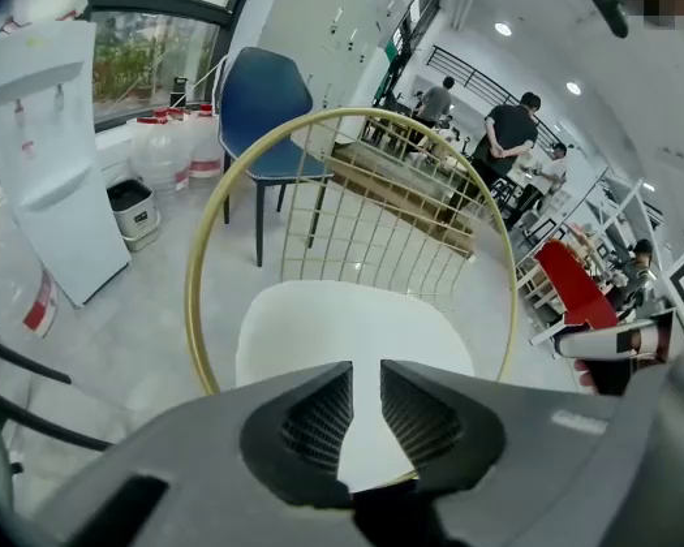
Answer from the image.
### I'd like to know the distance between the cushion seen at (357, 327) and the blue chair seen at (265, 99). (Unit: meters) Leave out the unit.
0.964

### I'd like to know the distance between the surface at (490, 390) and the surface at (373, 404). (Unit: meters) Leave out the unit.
0.219

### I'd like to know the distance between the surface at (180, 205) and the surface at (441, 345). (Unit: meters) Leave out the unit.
1.266

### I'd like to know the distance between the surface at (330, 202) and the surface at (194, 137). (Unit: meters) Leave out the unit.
0.998

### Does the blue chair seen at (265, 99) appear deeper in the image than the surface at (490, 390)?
yes

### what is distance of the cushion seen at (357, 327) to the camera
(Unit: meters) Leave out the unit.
0.314

